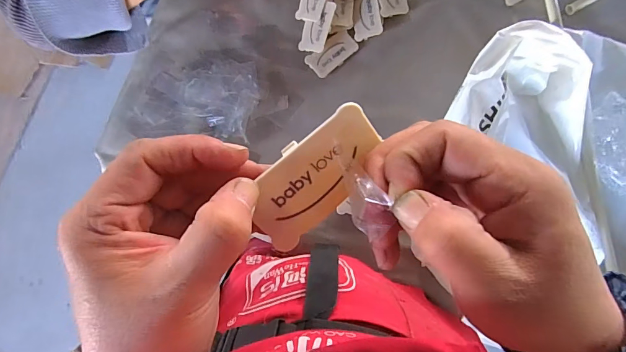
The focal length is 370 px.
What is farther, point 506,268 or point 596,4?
point 596,4

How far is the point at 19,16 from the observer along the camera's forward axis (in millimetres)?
468

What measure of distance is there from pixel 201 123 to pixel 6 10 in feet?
0.866

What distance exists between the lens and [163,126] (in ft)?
1.861

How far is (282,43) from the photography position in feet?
1.855

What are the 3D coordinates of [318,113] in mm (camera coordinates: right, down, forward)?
(9, -93, 555)

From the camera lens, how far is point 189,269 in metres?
0.150

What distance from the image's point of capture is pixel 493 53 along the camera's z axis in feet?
1.469

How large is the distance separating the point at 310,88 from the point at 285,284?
0.303m

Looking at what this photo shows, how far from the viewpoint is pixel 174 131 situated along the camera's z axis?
1.848 feet

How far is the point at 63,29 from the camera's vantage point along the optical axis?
0.480 meters

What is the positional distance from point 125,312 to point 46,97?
5.066 feet

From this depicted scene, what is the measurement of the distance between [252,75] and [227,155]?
16.45 inches

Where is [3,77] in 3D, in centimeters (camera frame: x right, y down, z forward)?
(-111.6, -35.4, 135.2)

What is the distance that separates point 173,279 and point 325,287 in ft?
0.750

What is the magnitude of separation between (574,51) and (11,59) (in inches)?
65.39

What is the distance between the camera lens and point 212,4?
57.4cm

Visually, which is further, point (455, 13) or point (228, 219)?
point (455, 13)

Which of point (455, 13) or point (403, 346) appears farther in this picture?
point (455, 13)

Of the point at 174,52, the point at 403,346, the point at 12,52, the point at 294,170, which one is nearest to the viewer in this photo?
the point at 294,170

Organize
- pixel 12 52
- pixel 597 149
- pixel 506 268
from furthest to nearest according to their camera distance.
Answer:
1. pixel 12 52
2. pixel 597 149
3. pixel 506 268

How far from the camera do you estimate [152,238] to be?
0.539 ft

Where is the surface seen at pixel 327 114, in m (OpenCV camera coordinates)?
(0.022, -0.092, 0.558)
